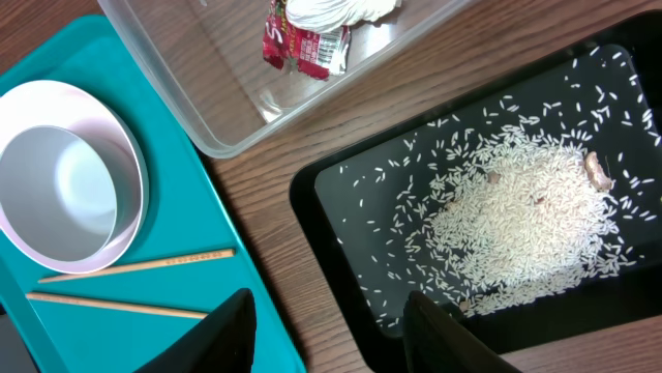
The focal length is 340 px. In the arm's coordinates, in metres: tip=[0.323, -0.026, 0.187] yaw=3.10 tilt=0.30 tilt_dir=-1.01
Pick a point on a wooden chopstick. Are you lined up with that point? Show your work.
Wooden chopstick: pixel (226, 253)
Where the gripper would land: (369, 184)
Gap right in the picture ≈ -0.133 m
Gap up in the picture ≈ -0.072 m
Picture right, in the arm's axes = (cos(yaw), sin(yaw)) = (cos(3.10), sin(3.10)) = (-0.999, 0.042)
Picture up, in the arm's axes = (-sin(yaw), cos(yaw)) = (-0.042, -0.999)
Move = gap right * picture right + gap up * picture up = -0.133 * (-0.999, 0.042) + (-0.072) * (-0.042, -0.999) = (0.136, 0.066) m
Goal = tip + move = (0.323, -0.026) + (0.136, 0.066) = (0.459, 0.040) m
Length of the move = sqrt(0.136^2 + 0.066^2) = 0.151 m
Lined up (within 0.02 m)? 0.151 >= 0.02, so no
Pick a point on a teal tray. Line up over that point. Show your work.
Teal tray: pixel (86, 340)
Where the gripper would land: (369, 184)
Gap right in the picture ≈ -0.314 m
Gap up in the picture ≈ -0.191 m
Picture right, in the arm's axes = (cos(yaw), sin(yaw)) = (cos(3.10), sin(3.10)) = (-0.999, 0.042)
Picture up, in the arm's axes = (-sin(yaw), cos(yaw)) = (-0.042, -0.999)
Move = gap right * picture right + gap up * picture up = -0.314 * (-0.999, 0.042) + (-0.191) * (-0.042, -0.999) = (0.322, 0.178) m
Goal = tip + move = (0.323, -0.026) + (0.322, 0.178) = (0.645, 0.152) m
Length of the move = sqrt(0.322^2 + 0.178^2) = 0.368 m
Lined up before moving (within 0.02 m)? 0.368 >= 0.02, so no
